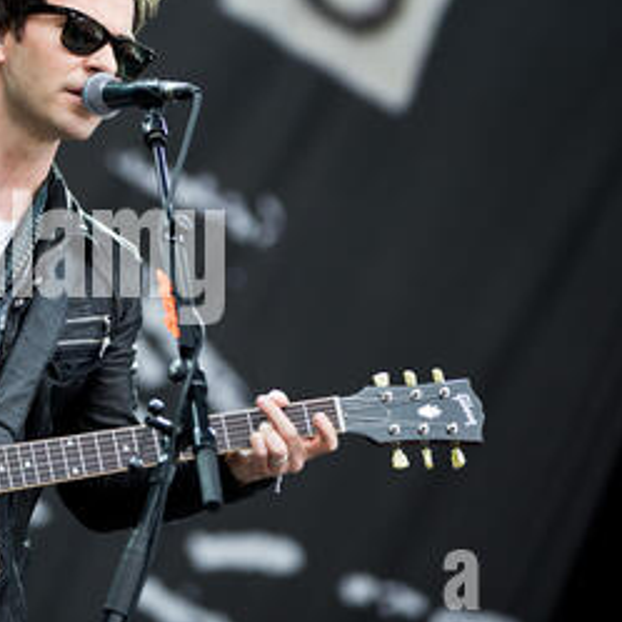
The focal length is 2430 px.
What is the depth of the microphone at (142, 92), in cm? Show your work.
Edges: (85, 83), (200, 93)
Real span across the view ≈ 21.7 cm
Apparent span = √((200 - 85)² + (93 - 83)²) = 115 px
Depth = focal length · real span / apparent span = 2430 · 21.7 / 115 = 458.5 cm
